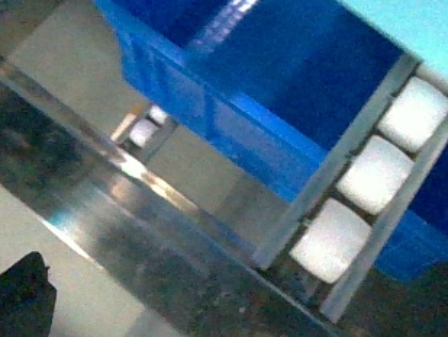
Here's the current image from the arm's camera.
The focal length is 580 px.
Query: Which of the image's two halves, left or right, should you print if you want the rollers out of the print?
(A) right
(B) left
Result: B
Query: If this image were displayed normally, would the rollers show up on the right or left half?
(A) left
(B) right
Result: B
